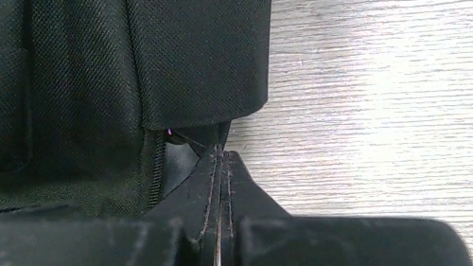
The bag at (97,15), left or right of the fingertips, and how much? Spell it out.
Answer:
Left four centimetres.
Is the zipper at (161,138) to the gripper's left or to its right?
Answer:
Left.
